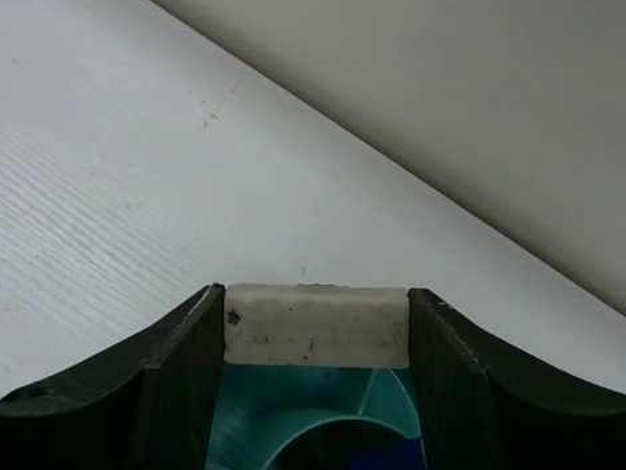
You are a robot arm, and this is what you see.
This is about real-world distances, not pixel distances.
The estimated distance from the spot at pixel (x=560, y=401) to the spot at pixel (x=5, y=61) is 307 mm.
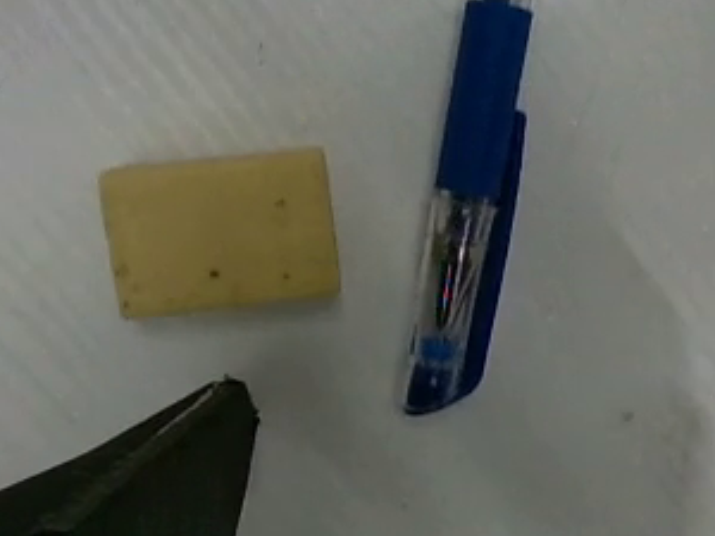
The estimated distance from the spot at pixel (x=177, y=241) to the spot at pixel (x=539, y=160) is 57 mm.
